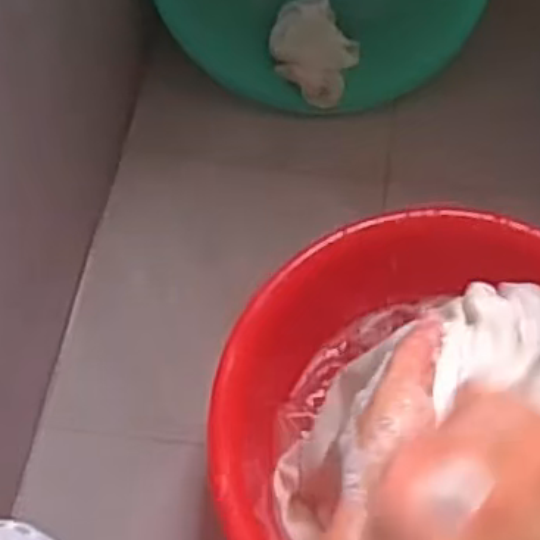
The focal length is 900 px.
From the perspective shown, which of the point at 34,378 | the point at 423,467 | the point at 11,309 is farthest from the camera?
the point at 34,378

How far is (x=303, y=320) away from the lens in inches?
31.62

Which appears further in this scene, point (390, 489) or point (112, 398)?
point (112, 398)

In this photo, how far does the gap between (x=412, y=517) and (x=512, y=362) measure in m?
0.114

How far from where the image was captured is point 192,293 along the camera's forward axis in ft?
3.075

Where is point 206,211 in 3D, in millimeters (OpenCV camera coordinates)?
(-65, -64, 966)

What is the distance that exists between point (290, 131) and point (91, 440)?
371mm

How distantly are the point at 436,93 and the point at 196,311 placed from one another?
1.137 feet

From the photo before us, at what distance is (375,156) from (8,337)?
0.420m

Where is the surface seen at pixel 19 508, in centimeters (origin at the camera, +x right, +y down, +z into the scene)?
(-20.9, 20.0, 82.7)

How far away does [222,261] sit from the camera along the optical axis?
949mm

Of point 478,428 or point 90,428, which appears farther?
point 90,428

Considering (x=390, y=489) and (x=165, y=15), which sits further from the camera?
(x=165, y=15)

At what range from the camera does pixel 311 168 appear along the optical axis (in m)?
0.973

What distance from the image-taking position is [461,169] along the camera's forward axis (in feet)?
3.164

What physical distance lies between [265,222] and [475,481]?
24.78 inches

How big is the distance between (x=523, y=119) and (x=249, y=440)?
460 mm

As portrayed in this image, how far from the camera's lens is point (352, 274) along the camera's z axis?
0.798 meters

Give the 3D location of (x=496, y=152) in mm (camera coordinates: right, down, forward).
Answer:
(249, -129, 962)

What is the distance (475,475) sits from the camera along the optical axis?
353mm

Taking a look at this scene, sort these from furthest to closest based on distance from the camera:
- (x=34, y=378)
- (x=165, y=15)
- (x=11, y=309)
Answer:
1. (x=165, y=15)
2. (x=34, y=378)
3. (x=11, y=309)

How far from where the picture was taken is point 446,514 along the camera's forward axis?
350mm

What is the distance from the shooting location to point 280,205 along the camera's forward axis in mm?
967
